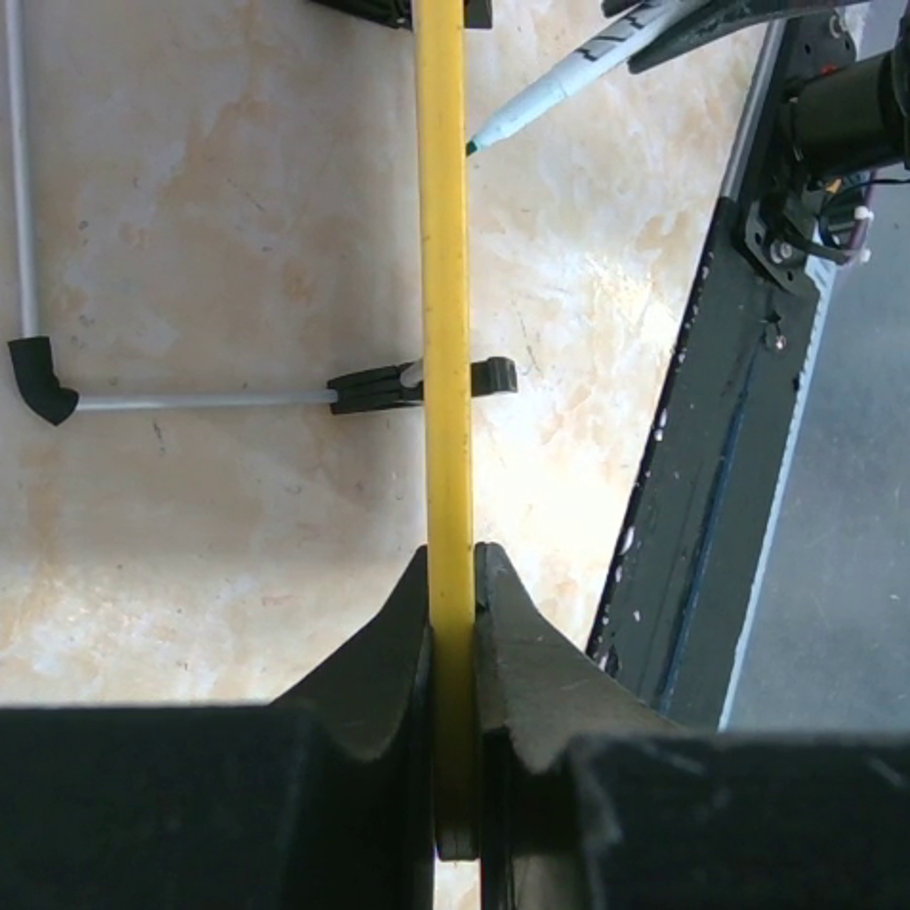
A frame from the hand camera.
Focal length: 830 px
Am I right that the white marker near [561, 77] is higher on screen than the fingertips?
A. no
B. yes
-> B
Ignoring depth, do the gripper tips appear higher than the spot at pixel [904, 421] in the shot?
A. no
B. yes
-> A
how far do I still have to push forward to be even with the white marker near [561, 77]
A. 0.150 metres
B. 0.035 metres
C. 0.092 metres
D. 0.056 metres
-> A
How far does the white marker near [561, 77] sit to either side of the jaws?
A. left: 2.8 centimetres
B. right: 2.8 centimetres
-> B
